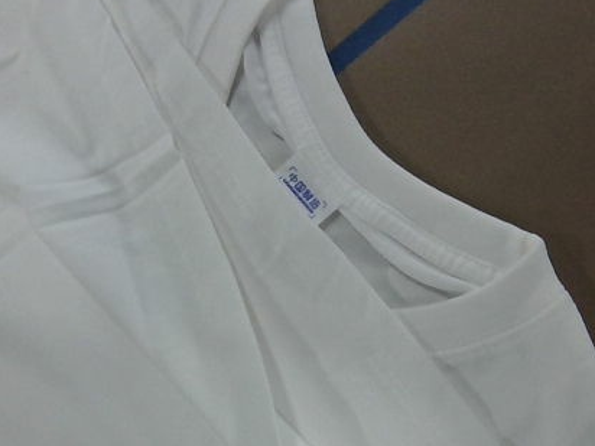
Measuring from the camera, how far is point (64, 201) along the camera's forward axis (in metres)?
0.34

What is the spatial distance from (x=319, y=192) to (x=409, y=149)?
4.3 cm

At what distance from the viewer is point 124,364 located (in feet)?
1.07

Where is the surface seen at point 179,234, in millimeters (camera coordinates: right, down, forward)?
(-54, 5, 313)

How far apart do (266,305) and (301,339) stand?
0.02m

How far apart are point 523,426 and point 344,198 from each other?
0.12m

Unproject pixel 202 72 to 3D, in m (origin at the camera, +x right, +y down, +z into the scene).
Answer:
(-0.042, -0.068, 0.306)

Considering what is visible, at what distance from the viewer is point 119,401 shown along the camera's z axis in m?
0.33

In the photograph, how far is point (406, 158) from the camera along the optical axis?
0.900 ft

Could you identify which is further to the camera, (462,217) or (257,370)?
(257,370)

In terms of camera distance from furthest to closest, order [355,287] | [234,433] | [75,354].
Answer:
[75,354], [234,433], [355,287]

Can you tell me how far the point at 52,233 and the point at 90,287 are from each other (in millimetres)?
35

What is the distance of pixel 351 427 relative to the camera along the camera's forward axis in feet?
0.93

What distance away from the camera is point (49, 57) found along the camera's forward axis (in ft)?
1.12

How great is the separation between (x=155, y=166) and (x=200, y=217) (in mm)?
33

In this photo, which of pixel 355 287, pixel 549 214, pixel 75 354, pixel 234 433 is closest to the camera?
pixel 549 214

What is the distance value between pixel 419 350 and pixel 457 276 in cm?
3.4

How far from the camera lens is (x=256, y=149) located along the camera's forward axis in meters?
0.30

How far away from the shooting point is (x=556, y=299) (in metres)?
0.25

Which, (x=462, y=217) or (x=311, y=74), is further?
(x=311, y=74)

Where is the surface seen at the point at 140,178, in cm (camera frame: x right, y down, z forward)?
(-7.3, -2.1, 32.1)

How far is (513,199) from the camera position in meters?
0.26

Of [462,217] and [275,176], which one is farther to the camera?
[275,176]
